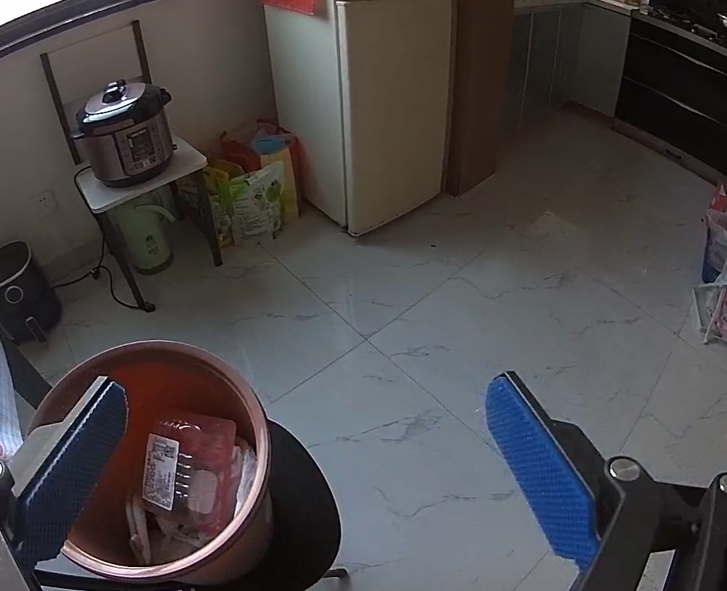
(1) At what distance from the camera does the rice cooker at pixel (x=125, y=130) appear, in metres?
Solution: 1.018m
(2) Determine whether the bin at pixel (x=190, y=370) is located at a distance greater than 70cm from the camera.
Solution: no
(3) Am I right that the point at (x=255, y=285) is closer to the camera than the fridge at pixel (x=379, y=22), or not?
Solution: no
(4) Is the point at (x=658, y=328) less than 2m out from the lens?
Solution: yes
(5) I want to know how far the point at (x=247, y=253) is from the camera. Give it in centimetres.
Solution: 159.0cm
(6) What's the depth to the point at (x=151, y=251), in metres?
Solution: 1.447m
